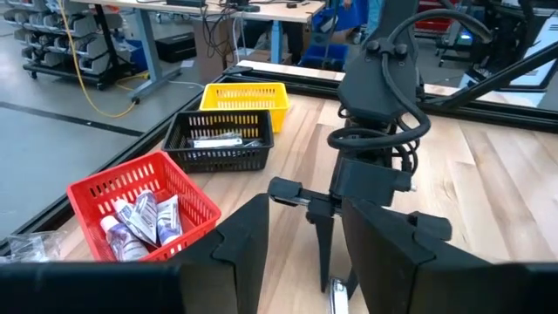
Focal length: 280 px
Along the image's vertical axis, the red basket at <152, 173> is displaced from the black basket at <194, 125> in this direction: down.
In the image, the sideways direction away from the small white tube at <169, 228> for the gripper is right.
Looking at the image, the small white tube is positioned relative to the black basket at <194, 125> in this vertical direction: down.
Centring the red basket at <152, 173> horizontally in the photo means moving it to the right.
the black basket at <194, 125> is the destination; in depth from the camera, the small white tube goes farther
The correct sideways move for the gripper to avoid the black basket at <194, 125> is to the right.
